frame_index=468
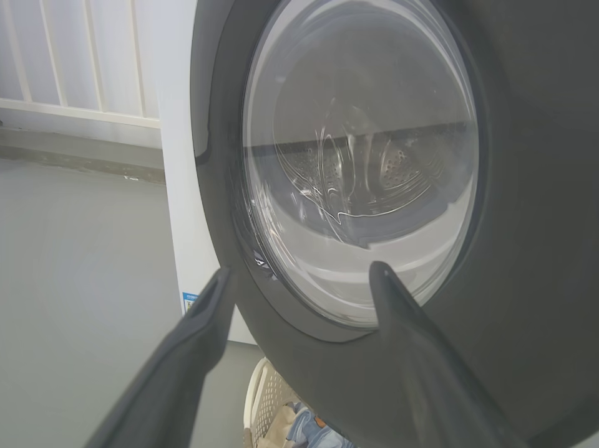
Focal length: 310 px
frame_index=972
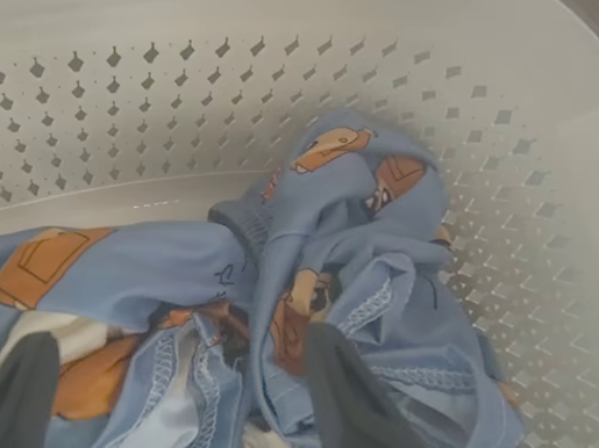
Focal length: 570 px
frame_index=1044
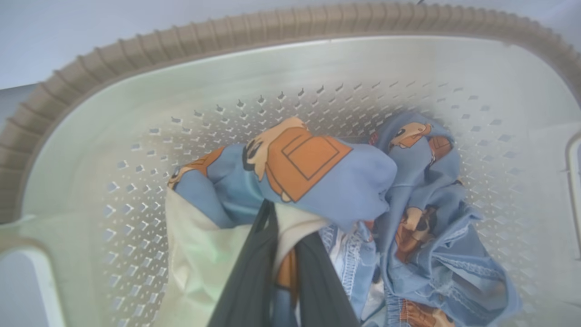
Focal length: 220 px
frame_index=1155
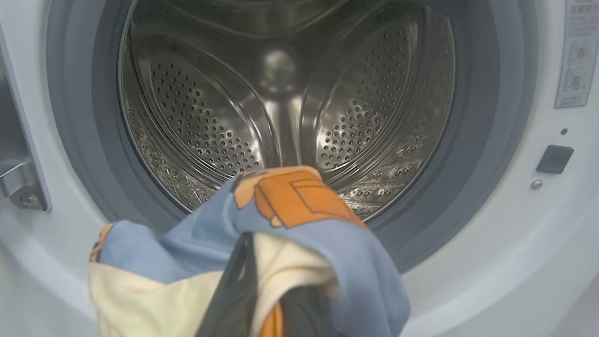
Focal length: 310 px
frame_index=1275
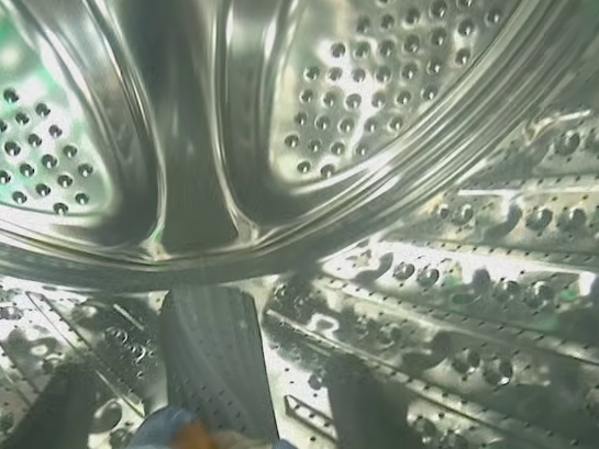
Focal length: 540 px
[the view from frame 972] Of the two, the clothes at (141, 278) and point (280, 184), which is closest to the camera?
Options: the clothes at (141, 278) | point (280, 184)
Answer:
the clothes at (141, 278)
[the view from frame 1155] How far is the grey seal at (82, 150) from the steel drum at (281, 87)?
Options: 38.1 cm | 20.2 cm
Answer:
38.1 cm
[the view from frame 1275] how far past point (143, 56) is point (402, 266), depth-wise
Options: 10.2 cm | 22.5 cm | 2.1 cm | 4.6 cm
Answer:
4.6 cm
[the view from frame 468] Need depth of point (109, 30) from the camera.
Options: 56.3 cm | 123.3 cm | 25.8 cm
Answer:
123.3 cm
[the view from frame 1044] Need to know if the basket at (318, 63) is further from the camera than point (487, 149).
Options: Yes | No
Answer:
No
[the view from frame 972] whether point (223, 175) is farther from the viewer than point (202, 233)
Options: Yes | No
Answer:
Yes
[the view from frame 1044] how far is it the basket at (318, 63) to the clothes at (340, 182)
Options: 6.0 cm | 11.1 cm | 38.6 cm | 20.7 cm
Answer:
6.0 cm
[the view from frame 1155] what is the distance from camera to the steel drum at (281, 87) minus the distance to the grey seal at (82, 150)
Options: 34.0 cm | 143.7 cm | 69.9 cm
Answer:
34.0 cm
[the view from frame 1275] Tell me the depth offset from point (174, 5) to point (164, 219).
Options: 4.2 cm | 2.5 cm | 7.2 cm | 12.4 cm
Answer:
7.2 cm
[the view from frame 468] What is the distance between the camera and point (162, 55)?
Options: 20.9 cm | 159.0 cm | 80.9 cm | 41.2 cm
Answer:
41.2 cm
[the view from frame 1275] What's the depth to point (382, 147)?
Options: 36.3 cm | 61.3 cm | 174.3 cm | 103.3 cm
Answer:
36.3 cm
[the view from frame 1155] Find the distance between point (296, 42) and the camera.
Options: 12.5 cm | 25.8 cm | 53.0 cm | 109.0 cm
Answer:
53.0 cm
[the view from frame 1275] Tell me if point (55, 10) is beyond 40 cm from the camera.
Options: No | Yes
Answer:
No
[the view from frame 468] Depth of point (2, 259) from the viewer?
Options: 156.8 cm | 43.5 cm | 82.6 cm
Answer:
82.6 cm
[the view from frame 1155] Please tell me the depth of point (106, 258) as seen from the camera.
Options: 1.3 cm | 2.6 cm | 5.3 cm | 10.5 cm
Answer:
10.5 cm
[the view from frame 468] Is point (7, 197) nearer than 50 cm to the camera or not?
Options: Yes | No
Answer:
No
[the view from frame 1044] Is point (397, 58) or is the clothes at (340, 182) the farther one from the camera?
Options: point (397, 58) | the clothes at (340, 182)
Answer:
point (397, 58)
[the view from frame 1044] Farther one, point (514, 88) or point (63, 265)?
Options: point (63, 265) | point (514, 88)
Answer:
point (514, 88)
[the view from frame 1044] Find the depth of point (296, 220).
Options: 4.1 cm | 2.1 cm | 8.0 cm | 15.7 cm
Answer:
8.0 cm
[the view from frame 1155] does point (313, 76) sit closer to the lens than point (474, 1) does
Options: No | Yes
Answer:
No
